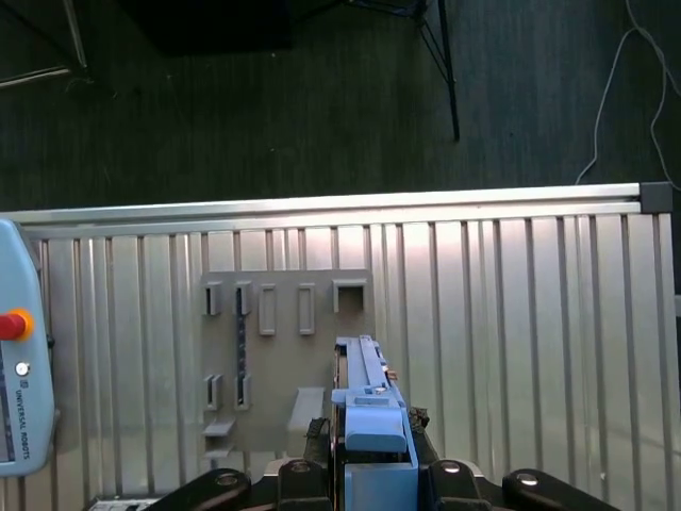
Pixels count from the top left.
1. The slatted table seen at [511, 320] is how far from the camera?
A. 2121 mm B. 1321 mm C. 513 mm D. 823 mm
C
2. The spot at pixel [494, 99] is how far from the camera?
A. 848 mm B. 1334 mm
B
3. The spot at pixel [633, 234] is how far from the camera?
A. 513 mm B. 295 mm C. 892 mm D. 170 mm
A
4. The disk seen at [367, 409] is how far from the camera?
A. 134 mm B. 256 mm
A
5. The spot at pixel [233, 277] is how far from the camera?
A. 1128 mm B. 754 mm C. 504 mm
C
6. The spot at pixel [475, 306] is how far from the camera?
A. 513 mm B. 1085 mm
A
